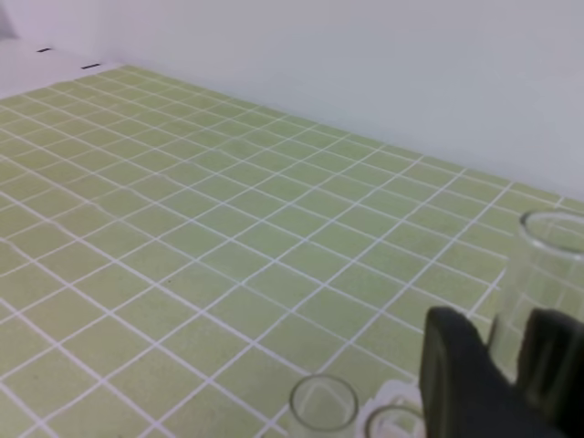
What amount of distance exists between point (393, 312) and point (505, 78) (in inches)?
10.91

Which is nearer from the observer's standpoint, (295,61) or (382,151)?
(382,151)

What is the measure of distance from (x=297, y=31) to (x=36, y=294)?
41.9 cm

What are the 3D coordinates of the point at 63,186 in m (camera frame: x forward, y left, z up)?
(0.524, 0.205, 0.045)

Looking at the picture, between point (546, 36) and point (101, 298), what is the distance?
42.5 cm

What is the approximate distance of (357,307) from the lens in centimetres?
38.3

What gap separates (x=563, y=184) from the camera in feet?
1.746

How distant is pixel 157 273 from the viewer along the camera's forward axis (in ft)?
1.347

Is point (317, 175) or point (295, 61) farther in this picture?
point (295, 61)

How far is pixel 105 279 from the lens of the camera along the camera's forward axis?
40.4 centimetres

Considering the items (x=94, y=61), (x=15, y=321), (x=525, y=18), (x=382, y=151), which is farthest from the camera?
(x=94, y=61)

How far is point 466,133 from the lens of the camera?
56.9cm

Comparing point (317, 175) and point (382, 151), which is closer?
point (317, 175)

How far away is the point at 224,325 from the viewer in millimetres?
364

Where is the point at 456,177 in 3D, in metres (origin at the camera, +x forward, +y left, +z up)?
(0.557, -0.175, 0.057)

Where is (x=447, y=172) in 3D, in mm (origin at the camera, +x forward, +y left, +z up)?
(565, -168, 63)

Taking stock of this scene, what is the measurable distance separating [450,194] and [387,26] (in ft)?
0.616

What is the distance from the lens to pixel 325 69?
0.640 m

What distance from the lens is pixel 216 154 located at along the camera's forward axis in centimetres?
59.5

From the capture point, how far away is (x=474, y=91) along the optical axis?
21.43 inches

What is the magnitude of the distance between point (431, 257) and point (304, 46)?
12.92 inches

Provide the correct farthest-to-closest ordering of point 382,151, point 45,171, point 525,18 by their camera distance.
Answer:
point 382,151 → point 45,171 → point 525,18

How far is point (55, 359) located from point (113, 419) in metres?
0.063
